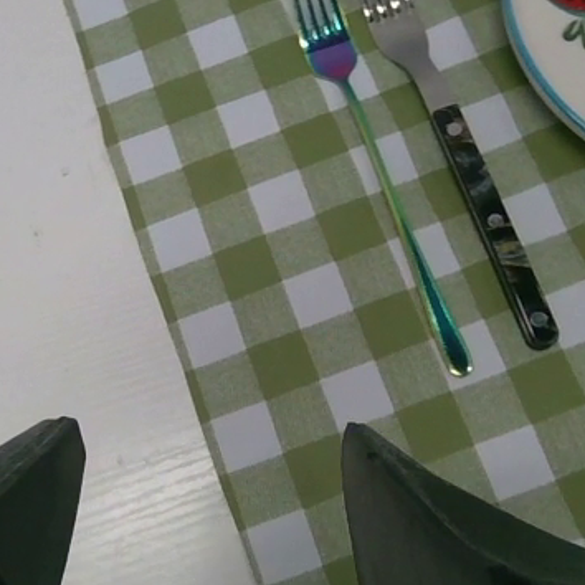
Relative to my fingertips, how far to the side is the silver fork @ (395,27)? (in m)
right: 0.082 meters
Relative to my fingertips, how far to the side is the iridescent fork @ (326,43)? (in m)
right: 0.049 meters
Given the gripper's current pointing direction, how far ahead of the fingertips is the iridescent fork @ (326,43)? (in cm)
about 23.6 centimeters
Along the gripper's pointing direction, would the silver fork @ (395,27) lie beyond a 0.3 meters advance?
no
